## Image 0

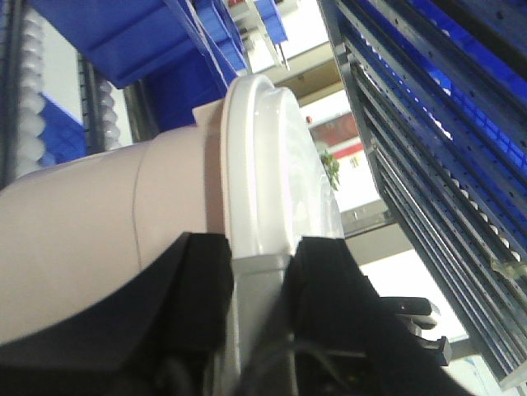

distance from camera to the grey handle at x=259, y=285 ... 11 cm
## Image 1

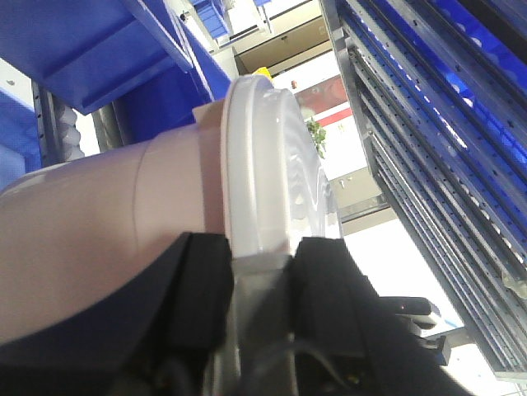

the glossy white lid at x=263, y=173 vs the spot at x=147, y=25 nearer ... The glossy white lid at x=263, y=173
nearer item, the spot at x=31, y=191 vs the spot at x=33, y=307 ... The spot at x=33, y=307
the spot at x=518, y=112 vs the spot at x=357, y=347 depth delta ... 44 cm
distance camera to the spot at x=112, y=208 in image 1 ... 15 cm
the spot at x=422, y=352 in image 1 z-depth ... 7 cm
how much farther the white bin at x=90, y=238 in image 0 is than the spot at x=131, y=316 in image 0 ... 7 cm
